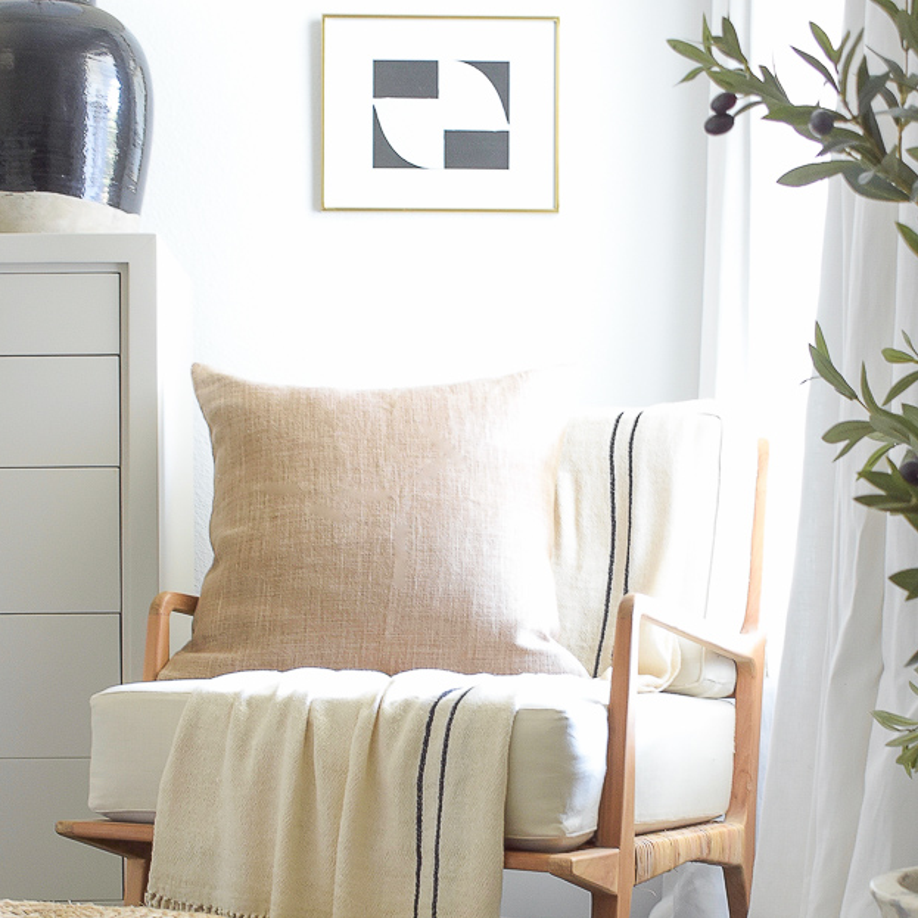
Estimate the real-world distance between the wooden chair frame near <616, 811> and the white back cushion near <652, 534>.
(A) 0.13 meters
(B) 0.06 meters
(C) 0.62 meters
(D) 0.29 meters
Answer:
C
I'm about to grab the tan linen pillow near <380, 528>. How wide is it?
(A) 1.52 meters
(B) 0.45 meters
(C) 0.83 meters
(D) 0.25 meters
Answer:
B
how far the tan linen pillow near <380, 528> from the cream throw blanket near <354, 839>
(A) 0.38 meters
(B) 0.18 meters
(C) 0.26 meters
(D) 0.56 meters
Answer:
D
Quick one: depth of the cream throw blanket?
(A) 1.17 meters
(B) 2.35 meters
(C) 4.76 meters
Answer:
B
